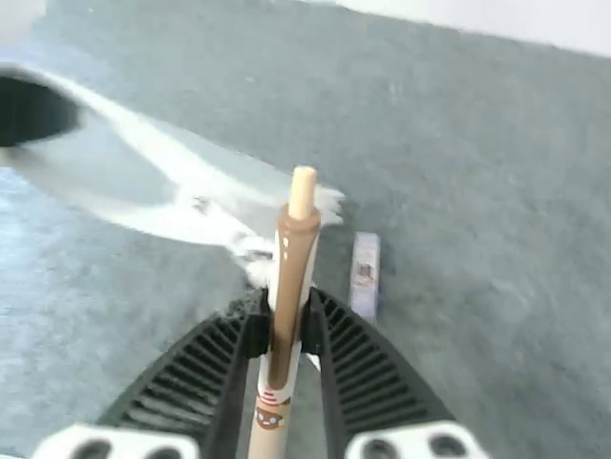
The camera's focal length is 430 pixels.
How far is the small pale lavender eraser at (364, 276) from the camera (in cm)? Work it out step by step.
Real span ≈ 2.0 cm
Opposite edges: (350, 275), (378, 277)
Span in pixels = √((378 - 350)² + (277 - 275)²) = 28 px
Depth = focal length · real span / span in pixels = 430 · 2.0 / 28 = 30.7 cm
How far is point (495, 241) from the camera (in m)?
0.341
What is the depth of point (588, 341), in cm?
28.3
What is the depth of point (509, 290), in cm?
31.5
